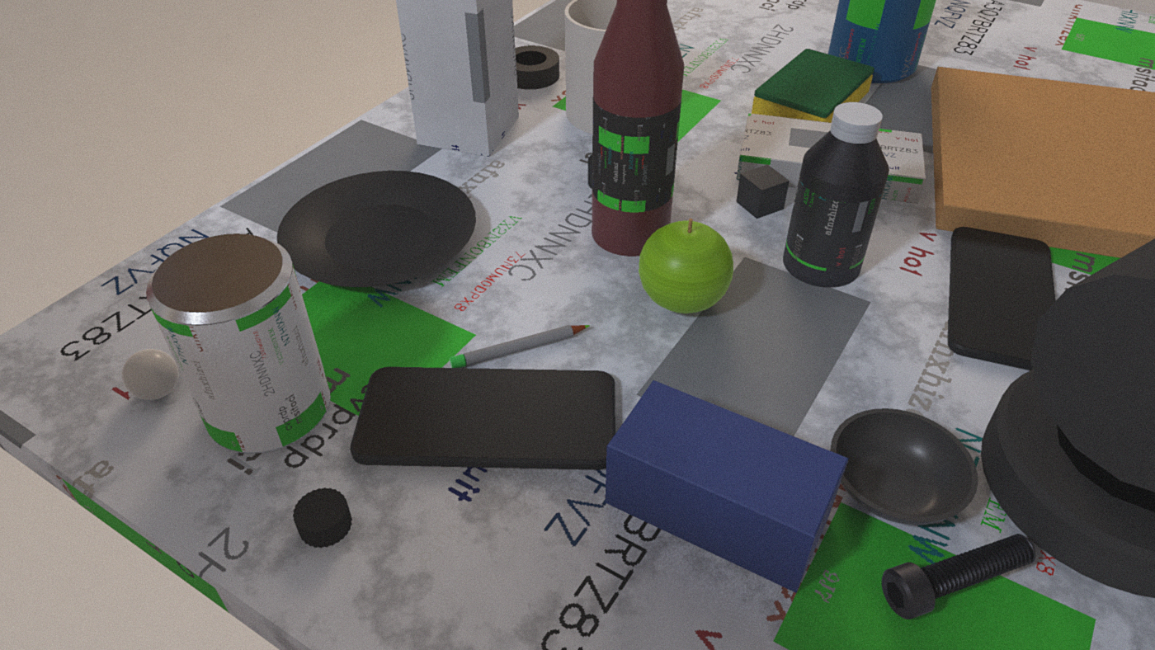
> Which of the pen near x=515, y=346 and the cap near x=322, y=517 is at the front, depth-wise?
the cap
> For pixel x=685, y=264 and the bolt near x=951, y=574, how much farther from the camera is the first?
12.9 cm
> what is distance of the box near x=723, y=482 to the camera
41.8 cm
> Say the depth of pixel x=626, y=408.
52.2 cm
> How far from the camera would you say pixel x=168, y=225 is?
219.4 cm
> What distance is pixel x=7, y=337 from the camera at?
57.0 cm
> Give me the depth of pixel x=566, y=352.
55.8 cm
> Kindly provide the distance between the box near x=723, y=482 and the pen near x=515, y=346.
18.7 cm
